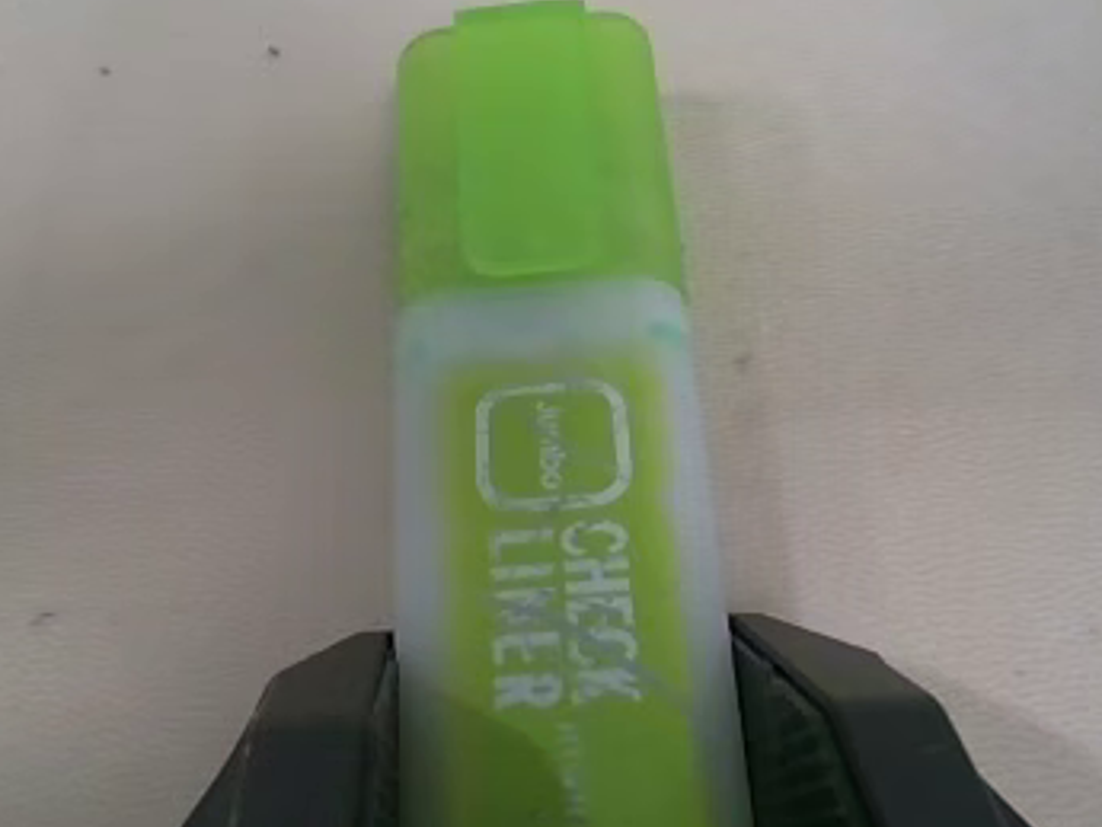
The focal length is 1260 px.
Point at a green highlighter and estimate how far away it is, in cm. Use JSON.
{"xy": [557, 755], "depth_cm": 8.4}
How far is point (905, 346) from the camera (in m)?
0.12
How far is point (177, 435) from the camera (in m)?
0.12
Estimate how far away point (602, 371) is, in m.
0.10
